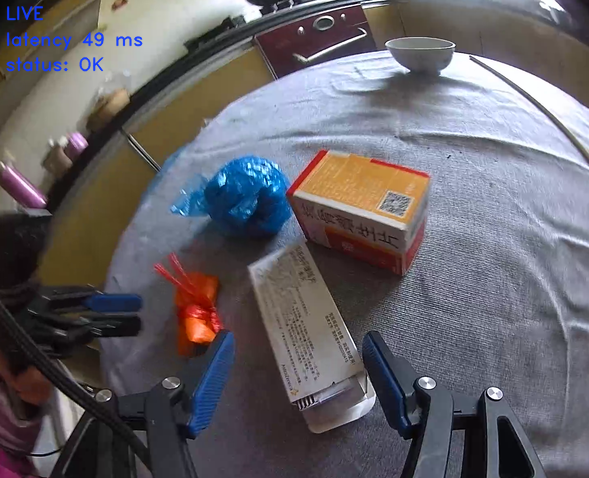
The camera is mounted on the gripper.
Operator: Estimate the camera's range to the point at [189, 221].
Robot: approx. 11.1 inches
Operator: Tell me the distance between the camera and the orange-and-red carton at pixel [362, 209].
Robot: approx. 5.0 inches
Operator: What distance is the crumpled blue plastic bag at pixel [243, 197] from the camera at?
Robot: approx. 6.8 inches
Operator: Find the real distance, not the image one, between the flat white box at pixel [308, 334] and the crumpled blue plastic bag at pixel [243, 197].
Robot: approx. 4.1 inches
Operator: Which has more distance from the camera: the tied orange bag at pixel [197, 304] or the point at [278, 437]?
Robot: the tied orange bag at pixel [197, 304]
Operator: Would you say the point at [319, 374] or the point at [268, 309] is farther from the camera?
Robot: the point at [268, 309]
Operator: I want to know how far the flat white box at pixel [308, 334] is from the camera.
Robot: approx. 5.1 inches
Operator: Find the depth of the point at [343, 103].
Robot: approx. 12.2 inches
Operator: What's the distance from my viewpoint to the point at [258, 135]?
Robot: approx. 13.4 inches
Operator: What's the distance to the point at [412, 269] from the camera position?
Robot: approx. 5.7 inches
